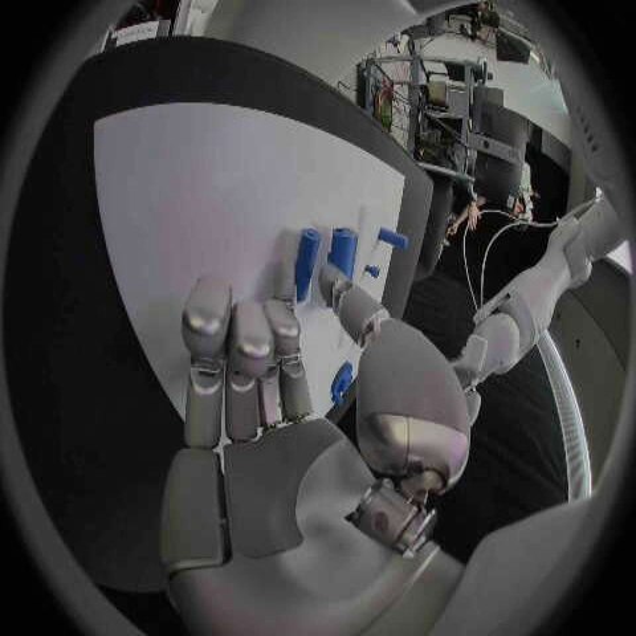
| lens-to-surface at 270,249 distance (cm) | 12.5 |
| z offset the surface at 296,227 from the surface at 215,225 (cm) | 4.5 |
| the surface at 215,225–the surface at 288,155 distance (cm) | 6.3 |
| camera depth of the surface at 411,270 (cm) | 57.6 |
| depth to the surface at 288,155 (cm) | 10.3 |
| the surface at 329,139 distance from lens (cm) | 12.1 |
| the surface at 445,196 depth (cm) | 97.1 |
